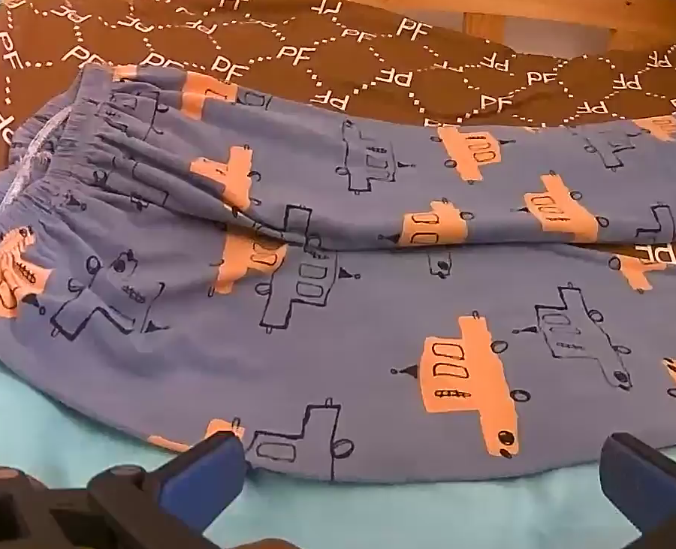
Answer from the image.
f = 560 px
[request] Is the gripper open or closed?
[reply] The gripper is open.
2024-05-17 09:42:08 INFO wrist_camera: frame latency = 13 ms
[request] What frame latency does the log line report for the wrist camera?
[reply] The log line reports a frame latency of 13 ms.
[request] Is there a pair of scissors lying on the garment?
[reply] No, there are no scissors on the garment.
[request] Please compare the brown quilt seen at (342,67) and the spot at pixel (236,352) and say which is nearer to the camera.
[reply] The spot at pixel (236,352)
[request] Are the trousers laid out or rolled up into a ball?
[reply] Laid out.
